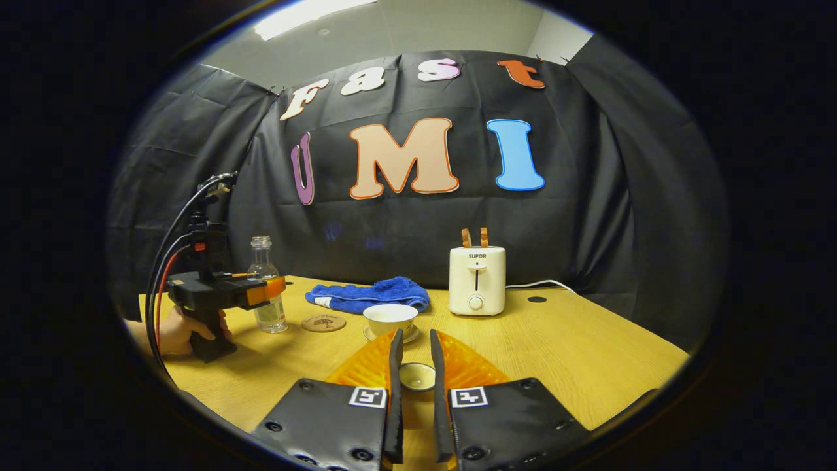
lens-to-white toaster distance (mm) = 420
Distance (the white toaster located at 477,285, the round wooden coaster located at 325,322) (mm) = 336
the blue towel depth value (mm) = 492
